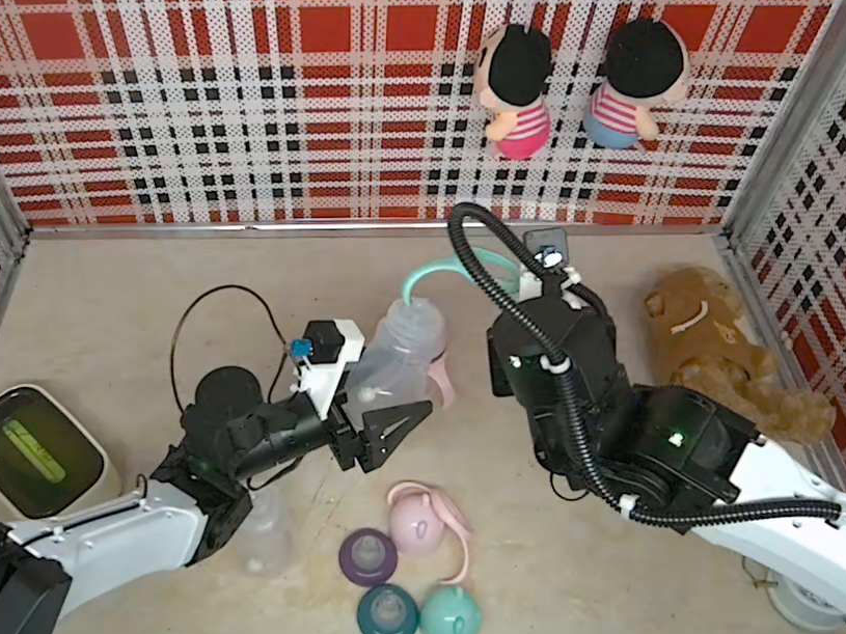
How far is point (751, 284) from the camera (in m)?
1.228
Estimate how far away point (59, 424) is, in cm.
94.2
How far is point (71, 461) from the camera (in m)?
0.912
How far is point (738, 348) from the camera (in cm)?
101.4
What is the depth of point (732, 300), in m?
1.022
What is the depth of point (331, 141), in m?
1.172
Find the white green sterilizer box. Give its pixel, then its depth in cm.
(38, 461), 91.8 cm
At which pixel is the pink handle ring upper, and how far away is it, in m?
(453, 512), 0.920 m
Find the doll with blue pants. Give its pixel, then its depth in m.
(646, 58), 0.939 m
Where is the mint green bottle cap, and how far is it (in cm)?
(448, 619), 81.0 cm
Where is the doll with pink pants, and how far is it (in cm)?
(516, 61), 95.2 cm
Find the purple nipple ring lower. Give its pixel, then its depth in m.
(366, 555), 0.879 m
